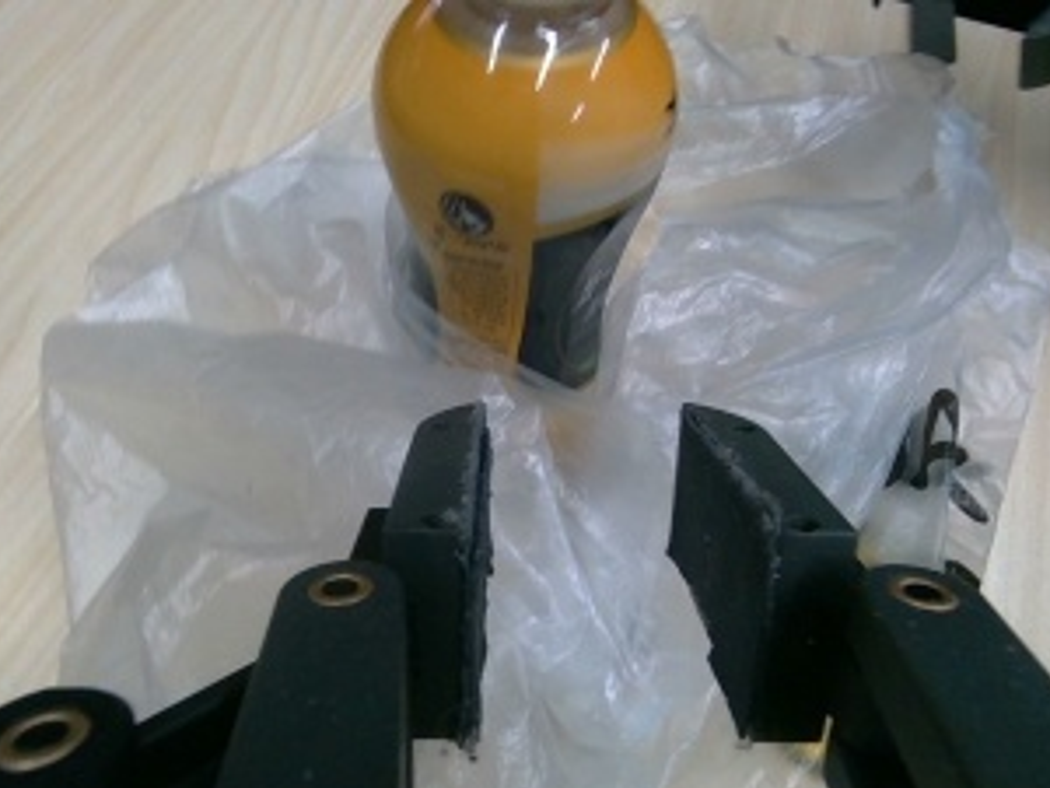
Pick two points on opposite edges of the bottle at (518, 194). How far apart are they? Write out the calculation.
Physical size ≈ 5.0 cm
Edge pixels: (397, 194), (649, 194)
Apparent size = 649 − 397 = 252 px
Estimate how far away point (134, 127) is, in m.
0.303
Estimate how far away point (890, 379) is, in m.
0.181
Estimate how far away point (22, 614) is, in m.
0.212
